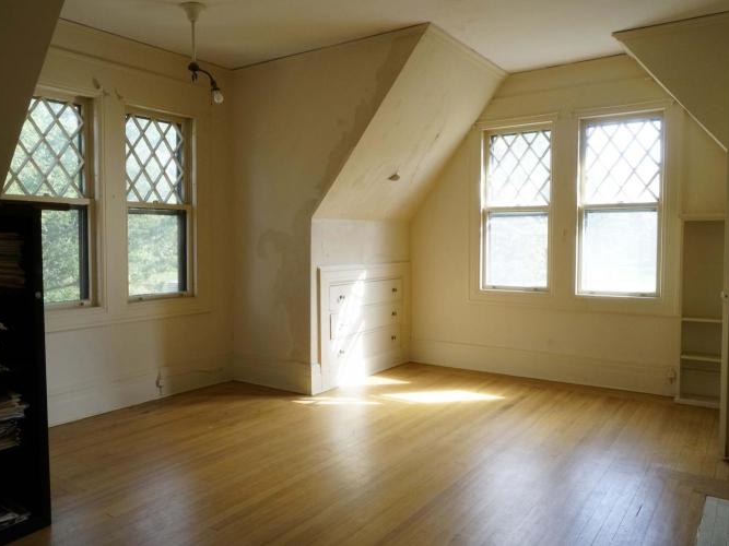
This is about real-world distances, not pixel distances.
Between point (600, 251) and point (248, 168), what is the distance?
2900 mm

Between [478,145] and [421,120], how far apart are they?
0.91 metres

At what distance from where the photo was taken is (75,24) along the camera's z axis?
12.2ft

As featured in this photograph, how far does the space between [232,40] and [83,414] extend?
272 cm

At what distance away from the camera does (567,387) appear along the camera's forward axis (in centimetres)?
473

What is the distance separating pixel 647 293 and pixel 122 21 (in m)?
4.16

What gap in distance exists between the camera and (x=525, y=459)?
10.6 feet

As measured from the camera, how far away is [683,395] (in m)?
4.33

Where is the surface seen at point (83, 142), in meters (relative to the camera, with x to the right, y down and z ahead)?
(-1.87, -0.87, 3.93)

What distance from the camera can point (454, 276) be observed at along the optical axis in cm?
541

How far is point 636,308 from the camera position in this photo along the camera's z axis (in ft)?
15.0

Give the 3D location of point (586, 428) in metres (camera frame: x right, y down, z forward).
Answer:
(1.39, 0.98, 3.75)

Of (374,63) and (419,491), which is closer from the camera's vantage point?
(419,491)

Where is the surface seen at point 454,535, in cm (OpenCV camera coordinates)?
(36, 106, 241)

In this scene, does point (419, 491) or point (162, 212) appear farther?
point (162, 212)

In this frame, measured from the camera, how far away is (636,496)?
2.79 meters

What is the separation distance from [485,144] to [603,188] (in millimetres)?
1073

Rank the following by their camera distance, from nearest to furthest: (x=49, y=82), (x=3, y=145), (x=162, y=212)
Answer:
1. (x=3, y=145)
2. (x=49, y=82)
3. (x=162, y=212)

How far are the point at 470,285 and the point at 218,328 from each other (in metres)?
2.22

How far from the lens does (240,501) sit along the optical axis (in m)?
2.71

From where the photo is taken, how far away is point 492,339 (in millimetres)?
5231

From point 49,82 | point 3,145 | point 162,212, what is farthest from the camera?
point 162,212

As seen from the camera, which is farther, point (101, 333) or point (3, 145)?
point (101, 333)
